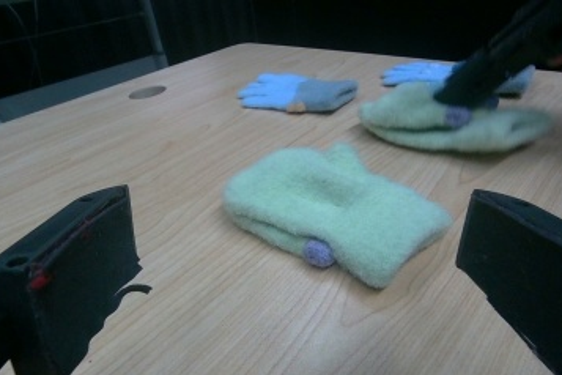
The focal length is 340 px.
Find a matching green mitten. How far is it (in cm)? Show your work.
Position in the image: (326, 208)
Opposite edges: (254, 164), (416, 251)
Span in pixels = √((416 - 254)² + (251 - 164)²) = 184 px
True span ≈ 10.1 cm
Depth = focal length × true span / span in pixels = 340 × 10.1 / 184 = 18.7 cm
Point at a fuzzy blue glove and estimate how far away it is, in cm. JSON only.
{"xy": [288, 92], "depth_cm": 35.5}
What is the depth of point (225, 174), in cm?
25.5
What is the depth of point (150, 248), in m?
0.197
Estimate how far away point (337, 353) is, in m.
0.135
